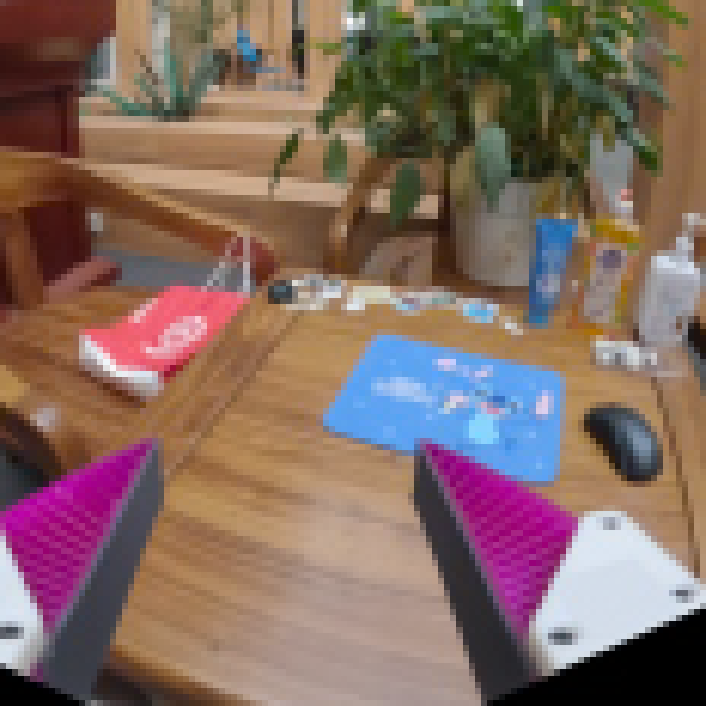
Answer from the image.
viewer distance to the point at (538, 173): 107.6 centimetres
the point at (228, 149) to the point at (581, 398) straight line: 205.2 centimetres
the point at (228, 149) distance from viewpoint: 222.4 centimetres
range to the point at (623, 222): 65.5 centimetres
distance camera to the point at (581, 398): 62.7 centimetres
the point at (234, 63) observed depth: 578.5 centimetres
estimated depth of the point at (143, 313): 99.4 centimetres
